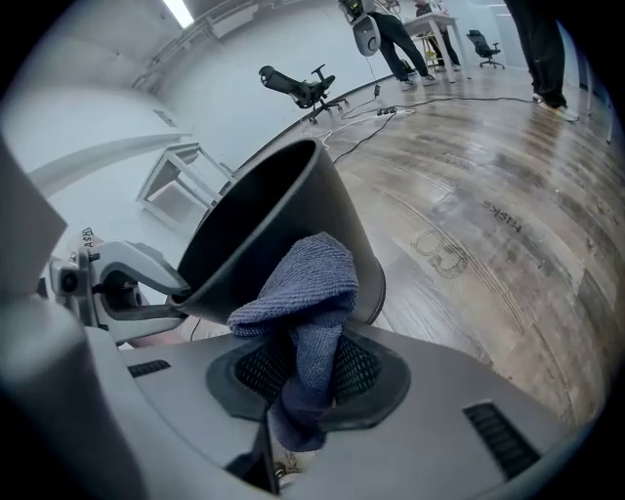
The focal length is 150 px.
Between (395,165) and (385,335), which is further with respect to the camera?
(395,165)

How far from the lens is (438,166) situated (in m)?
0.312

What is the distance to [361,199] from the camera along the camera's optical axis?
40.7 cm

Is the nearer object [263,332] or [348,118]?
[263,332]

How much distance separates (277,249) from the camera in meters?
0.080

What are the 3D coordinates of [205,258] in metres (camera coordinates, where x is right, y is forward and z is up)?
(-0.155, 0.191, -0.015)

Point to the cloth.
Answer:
(305,285)

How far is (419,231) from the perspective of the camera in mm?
266

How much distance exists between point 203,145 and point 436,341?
3924 mm

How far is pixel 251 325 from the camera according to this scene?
77 millimetres

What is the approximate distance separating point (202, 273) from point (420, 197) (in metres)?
0.468

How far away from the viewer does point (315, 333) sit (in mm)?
78

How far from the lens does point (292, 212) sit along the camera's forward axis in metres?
0.097

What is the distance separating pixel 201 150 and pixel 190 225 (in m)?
0.883

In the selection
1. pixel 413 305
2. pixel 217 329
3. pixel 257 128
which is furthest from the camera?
pixel 257 128

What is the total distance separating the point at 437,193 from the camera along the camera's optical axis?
27.9 centimetres

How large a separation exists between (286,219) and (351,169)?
55.5 centimetres

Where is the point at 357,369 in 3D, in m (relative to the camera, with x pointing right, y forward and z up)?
(0.025, 0.063, -0.064)
